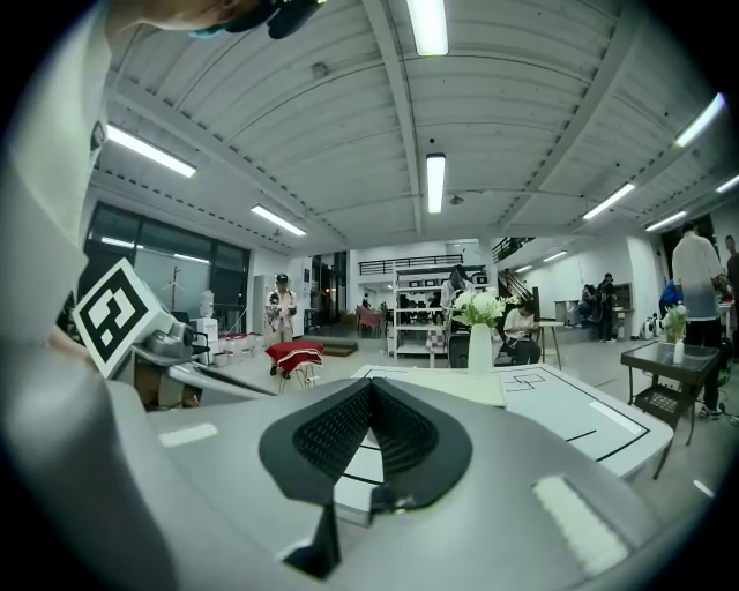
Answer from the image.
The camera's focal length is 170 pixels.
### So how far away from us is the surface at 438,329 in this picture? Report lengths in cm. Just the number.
197.6

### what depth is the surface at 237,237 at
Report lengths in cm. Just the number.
326.9

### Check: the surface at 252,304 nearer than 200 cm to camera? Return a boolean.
False

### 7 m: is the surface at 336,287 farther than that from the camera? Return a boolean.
False

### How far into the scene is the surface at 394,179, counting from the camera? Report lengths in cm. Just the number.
218.7

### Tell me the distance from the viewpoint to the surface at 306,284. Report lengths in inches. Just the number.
194.3

